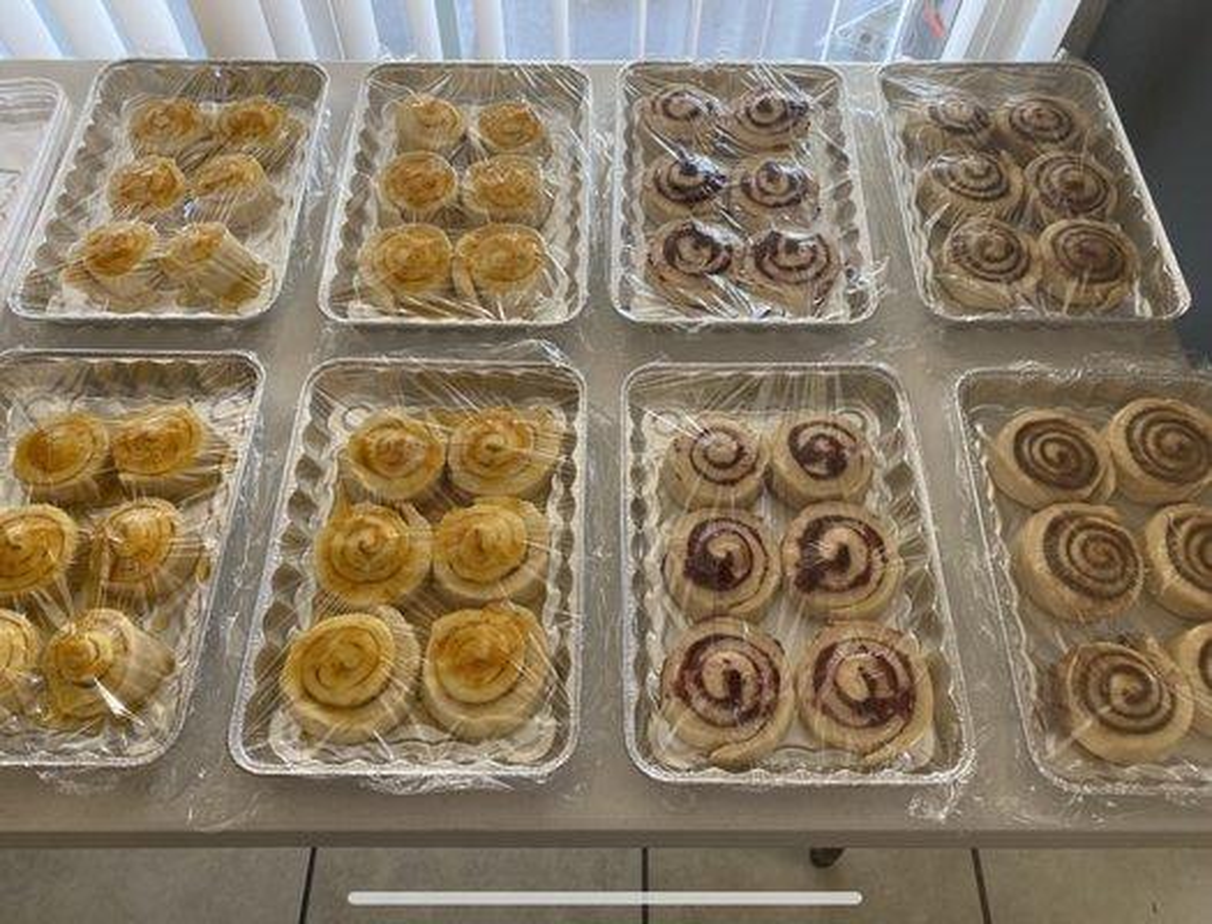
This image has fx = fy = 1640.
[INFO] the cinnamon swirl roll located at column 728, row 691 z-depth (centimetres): 101.9
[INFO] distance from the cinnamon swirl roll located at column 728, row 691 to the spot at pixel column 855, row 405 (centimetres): 25.1
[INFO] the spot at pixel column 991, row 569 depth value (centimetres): 105.9
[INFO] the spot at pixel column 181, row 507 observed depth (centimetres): 111.7
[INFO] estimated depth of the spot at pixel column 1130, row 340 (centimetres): 117.6
